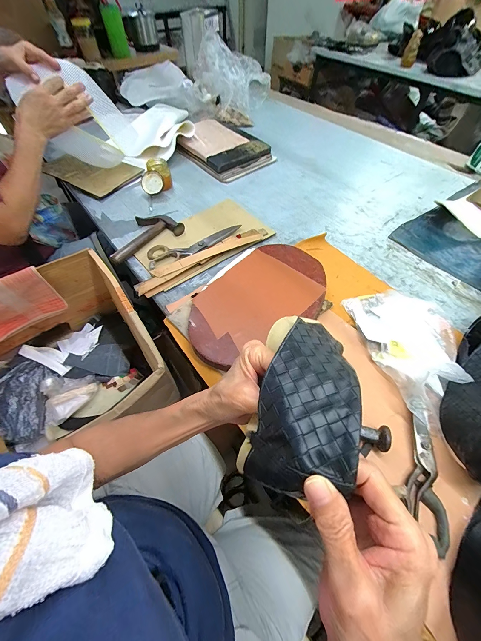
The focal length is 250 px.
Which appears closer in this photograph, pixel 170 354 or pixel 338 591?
pixel 338 591

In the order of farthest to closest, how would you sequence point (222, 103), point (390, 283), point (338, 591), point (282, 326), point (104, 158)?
1. point (222, 103)
2. point (104, 158)
3. point (390, 283)
4. point (282, 326)
5. point (338, 591)

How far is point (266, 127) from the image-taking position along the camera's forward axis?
94.9 centimetres

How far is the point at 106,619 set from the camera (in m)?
0.167

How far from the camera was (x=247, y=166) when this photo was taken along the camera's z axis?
2.552ft

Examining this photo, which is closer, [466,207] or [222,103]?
[466,207]

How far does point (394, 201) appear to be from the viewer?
69.4cm

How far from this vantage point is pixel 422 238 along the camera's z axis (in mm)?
609

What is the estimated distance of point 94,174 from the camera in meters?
0.730

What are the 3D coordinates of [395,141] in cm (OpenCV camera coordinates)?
(93.7, -107.9, 154.0)

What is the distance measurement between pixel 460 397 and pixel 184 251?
0.546 metres

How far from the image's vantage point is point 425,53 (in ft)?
4.806

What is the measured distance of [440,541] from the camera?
29.4 centimetres

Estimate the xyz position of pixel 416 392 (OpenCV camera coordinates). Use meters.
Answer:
(0.253, 0.104, 0.366)

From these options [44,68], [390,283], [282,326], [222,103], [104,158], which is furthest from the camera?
[222,103]

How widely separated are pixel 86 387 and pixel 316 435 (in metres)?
0.551

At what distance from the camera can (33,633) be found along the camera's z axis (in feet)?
0.459

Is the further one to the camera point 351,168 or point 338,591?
point 351,168

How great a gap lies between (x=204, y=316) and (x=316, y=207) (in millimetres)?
464

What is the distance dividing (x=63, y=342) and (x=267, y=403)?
651mm

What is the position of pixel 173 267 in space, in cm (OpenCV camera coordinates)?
(-13.9, -10.8, 52.3)

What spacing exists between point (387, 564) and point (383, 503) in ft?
0.089

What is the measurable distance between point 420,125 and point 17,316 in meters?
2.788
